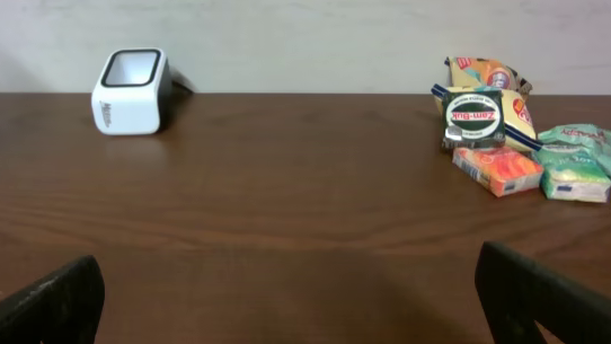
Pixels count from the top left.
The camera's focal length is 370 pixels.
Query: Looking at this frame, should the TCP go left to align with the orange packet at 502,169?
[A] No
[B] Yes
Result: A
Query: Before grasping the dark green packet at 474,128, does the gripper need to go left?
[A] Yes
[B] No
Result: B
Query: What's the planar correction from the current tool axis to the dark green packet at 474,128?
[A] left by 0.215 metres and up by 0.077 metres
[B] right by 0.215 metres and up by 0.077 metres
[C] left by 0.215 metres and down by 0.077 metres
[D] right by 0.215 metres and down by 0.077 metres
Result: D
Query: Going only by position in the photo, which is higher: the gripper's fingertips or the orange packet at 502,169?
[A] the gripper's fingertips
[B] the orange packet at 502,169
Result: B
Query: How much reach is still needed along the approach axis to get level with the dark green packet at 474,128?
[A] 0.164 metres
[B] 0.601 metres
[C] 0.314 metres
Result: C
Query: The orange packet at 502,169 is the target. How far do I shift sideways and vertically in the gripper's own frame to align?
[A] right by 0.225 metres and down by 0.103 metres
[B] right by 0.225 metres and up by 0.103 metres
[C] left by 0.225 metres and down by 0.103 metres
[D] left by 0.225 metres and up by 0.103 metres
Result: A
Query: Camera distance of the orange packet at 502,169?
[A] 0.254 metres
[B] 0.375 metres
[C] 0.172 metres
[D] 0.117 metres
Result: B
